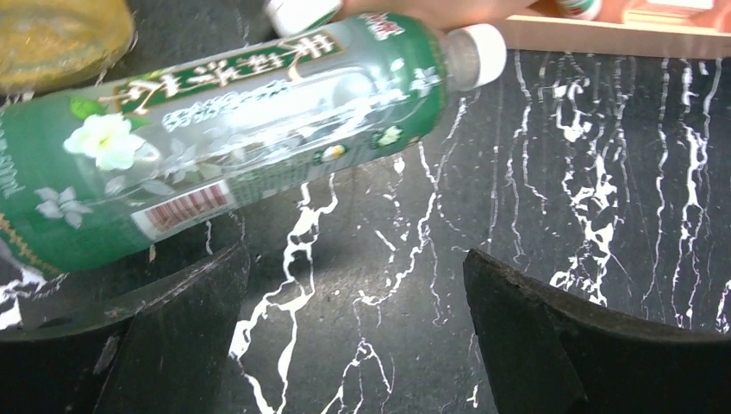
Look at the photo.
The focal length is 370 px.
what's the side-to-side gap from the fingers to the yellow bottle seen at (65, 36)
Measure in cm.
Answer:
10.5 centimetres to the left
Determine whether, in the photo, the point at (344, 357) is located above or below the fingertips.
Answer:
below
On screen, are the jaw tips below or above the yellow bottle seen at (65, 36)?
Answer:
below
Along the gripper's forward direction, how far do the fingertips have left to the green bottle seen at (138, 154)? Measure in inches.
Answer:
about 0.4 inches
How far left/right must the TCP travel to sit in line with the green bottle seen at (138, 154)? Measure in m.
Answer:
0.071 metres to the left
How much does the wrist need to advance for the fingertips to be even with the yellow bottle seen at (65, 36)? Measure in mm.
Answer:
about 52 millimetres
